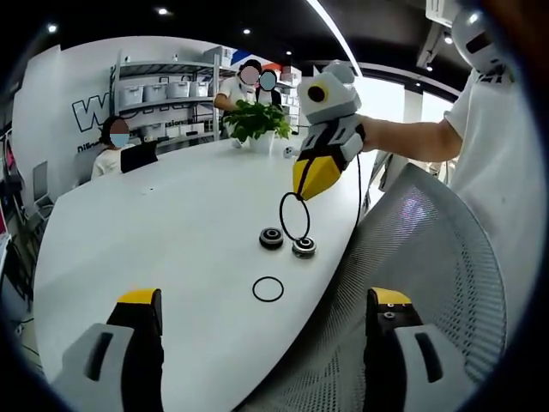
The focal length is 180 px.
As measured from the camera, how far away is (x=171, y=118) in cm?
235.7

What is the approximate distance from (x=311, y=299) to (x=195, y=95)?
8.724ft

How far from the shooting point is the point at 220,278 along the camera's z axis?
0.25 metres

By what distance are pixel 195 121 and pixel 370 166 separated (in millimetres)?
2840

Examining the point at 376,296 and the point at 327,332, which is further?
the point at 327,332

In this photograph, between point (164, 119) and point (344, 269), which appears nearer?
point (344, 269)

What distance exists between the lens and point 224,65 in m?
2.17

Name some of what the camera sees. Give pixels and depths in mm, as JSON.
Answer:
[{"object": "potted plant", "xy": [258, 121], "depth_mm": 871}]

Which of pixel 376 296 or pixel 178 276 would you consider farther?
pixel 178 276

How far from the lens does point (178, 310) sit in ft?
0.64

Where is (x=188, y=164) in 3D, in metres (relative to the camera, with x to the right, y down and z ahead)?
(-0.393, -0.211, 0.788)

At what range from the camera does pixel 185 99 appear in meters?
1.88

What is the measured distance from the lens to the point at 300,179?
7.02 inches

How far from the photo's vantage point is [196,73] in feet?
7.28

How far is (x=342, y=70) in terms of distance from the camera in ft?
0.55

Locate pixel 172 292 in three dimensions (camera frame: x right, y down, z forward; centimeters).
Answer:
(-14.3, 12.2, 21.7)

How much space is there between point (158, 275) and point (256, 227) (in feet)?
0.71

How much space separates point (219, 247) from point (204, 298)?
4.28 inches
